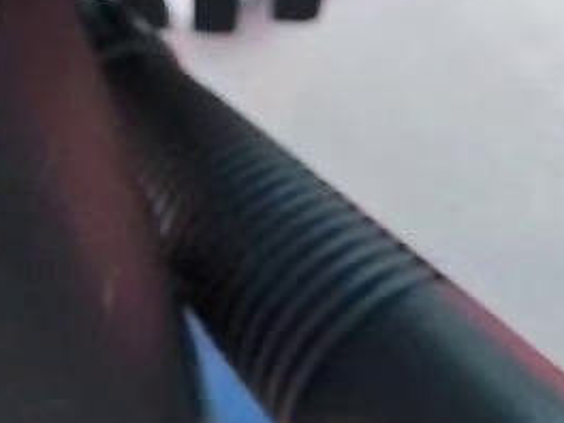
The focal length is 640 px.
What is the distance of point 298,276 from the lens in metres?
0.078

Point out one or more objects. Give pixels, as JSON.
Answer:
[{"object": "ribbed black grip", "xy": [332, 287]}]

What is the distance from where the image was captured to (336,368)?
7.5cm

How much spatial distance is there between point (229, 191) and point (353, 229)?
0.61 inches

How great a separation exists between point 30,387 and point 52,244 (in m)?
0.016

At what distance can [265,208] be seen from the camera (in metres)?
0.081

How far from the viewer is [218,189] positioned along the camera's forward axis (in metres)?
0.082

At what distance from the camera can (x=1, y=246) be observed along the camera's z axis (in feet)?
0.191

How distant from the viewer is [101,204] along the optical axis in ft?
0.212

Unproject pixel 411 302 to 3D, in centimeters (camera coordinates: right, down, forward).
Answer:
(1.3, 0.9, 7.5)

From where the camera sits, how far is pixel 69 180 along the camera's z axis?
0.061 m

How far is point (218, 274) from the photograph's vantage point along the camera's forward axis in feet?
0.263

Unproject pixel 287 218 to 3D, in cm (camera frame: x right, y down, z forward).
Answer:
(0.0, 0.1, 8.0)
